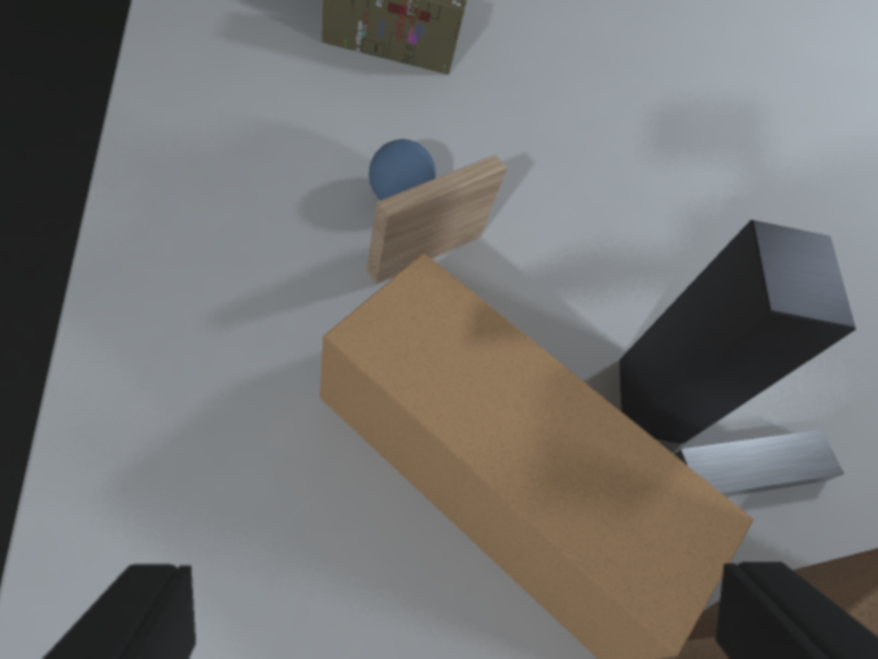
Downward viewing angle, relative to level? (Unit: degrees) 58
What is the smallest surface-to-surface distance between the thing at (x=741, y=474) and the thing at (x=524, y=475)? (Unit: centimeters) 2.8
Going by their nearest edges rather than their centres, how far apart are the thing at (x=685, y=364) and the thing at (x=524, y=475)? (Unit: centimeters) 3.6
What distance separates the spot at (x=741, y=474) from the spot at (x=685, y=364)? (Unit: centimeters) 8.6
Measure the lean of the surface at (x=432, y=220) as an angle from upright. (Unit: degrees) 0
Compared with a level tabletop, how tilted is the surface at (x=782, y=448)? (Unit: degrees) 0
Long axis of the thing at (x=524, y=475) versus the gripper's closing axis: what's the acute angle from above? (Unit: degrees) 42
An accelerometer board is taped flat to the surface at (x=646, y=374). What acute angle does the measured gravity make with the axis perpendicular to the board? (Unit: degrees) 90
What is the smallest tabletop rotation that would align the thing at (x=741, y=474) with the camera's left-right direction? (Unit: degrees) 12
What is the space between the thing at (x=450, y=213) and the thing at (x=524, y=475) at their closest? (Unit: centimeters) 3.0
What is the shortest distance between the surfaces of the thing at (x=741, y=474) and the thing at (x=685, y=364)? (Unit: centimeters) 0.6
